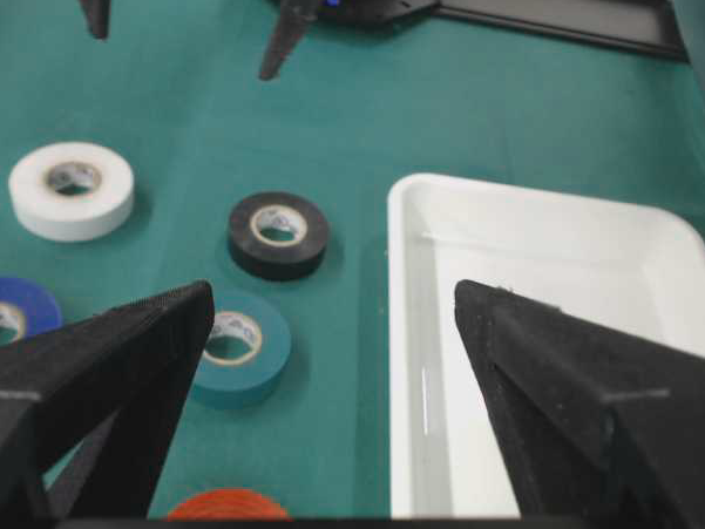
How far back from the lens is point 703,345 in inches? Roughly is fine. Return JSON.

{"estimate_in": 19}

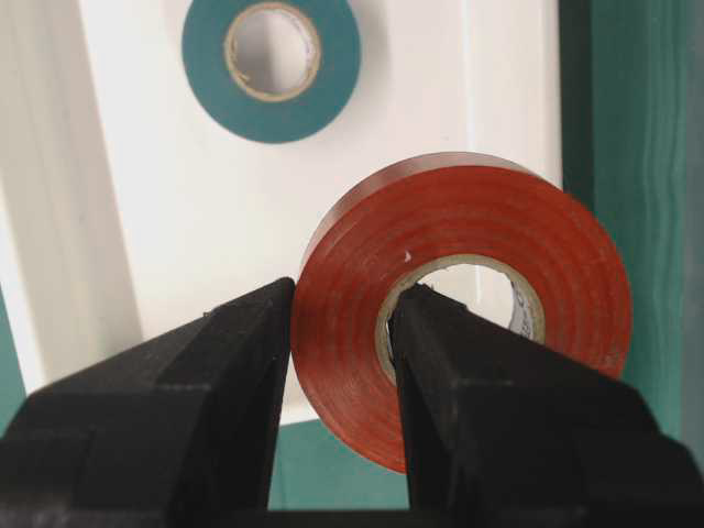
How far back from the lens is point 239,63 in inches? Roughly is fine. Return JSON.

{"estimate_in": 11}

